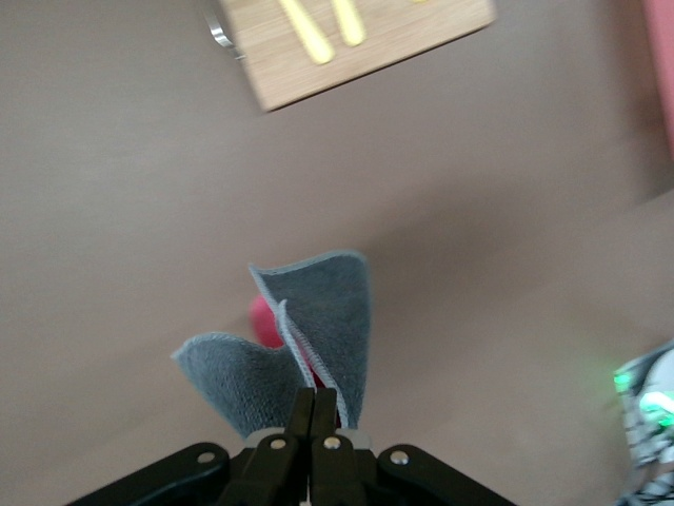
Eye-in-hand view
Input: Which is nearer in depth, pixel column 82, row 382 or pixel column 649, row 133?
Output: pixel column 82, row 382
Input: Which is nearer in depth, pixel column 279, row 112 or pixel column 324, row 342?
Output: pixel column 324, row 342
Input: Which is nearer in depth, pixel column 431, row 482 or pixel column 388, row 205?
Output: pixel column 431, row 482
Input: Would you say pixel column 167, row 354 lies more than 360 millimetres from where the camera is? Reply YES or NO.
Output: YES
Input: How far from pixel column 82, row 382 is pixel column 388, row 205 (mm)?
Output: about 459 millimetres
